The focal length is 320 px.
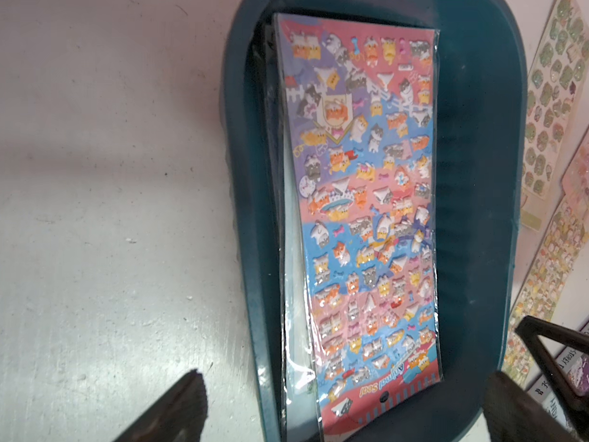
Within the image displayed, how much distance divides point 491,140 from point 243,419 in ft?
0.728

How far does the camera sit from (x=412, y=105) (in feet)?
0.569

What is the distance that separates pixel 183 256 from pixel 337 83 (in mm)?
109

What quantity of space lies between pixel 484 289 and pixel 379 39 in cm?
16.0

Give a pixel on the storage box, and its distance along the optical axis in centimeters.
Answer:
(477, 177), 19.5 centimeters

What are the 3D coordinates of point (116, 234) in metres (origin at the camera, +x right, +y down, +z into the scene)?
(-0.076, 0.005, 0.154)

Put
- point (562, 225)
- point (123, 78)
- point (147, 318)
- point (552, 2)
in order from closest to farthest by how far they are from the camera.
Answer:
point (123, 78) < point (147, 318) < point (552, 2) < point (562, 225)

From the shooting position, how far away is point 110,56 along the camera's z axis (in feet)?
0.456

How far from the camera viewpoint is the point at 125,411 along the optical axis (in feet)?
0.564

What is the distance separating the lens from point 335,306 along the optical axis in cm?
17.5

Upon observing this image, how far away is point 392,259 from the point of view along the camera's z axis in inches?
7.39

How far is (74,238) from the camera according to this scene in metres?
0.148

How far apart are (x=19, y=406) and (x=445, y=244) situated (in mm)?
238

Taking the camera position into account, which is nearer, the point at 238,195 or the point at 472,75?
the point at 238,195

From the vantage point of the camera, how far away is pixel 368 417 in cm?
20.3

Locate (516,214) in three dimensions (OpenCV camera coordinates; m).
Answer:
(0.135, -0.004, 0.176)

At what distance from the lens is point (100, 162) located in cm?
14.6

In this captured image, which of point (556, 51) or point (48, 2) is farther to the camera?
point (556, 51)
